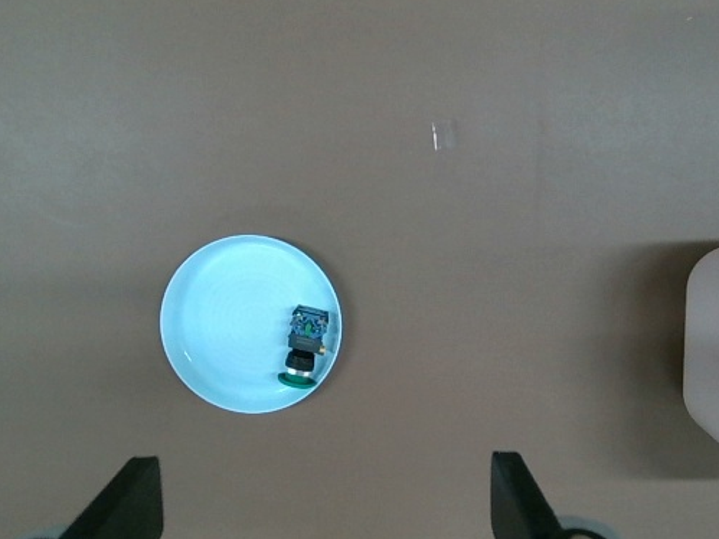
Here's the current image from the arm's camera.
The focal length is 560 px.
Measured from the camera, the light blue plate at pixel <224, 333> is 23 in away.
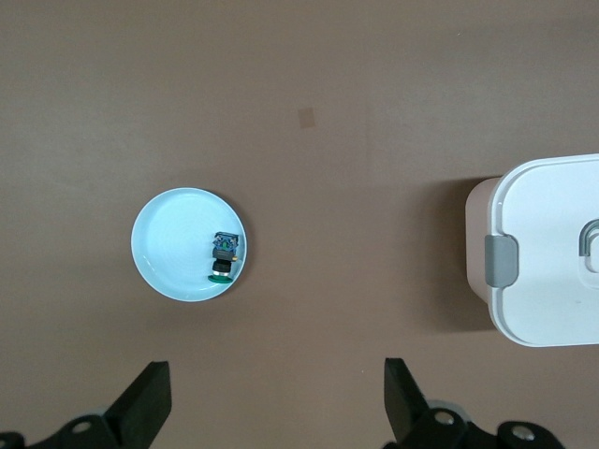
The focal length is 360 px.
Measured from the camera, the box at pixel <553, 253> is 17 in away.
